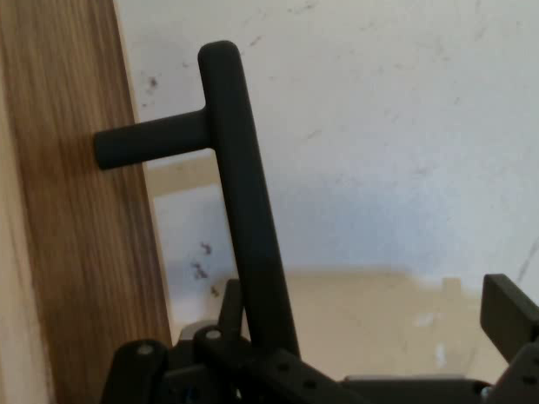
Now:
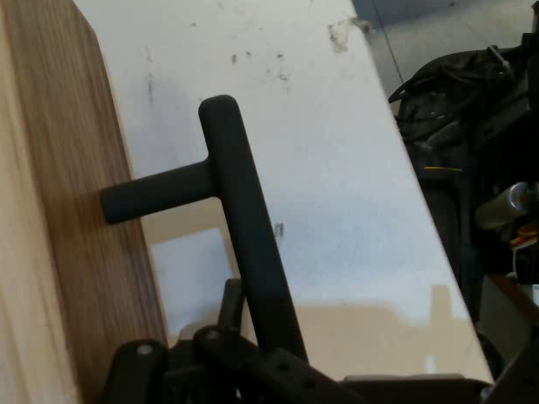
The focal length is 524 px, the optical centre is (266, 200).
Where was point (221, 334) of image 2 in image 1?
on the gripper
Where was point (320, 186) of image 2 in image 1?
out of view
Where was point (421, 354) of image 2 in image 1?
out of view
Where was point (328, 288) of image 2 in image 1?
out of view
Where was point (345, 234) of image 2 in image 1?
out of view
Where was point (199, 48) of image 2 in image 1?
out of view
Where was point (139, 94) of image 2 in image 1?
out of view
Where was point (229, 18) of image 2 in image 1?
out of view
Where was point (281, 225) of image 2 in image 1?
out of view
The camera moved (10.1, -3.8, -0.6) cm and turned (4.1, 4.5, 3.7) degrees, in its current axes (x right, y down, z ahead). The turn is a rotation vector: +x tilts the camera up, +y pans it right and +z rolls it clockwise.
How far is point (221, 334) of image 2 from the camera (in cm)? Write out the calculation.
Match in image 1: it moves with the camera, so can't triangulate
Depth: about 12.9 cm
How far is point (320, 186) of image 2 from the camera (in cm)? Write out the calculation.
Match in image 1: out of view, so can't triangulate
Depth: about 25.1 cm
